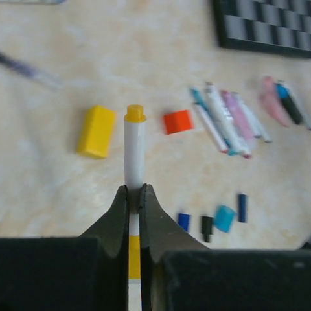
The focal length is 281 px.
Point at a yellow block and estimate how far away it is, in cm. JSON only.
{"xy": [96, 131], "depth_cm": 27.9}
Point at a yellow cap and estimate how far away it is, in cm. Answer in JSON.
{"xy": [135, 113], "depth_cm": 11.9}
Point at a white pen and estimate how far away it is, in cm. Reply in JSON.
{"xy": [134, 152], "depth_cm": 12.6}
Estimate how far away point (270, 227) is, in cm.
45.8
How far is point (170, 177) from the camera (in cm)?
35.5
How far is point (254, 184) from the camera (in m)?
0.446
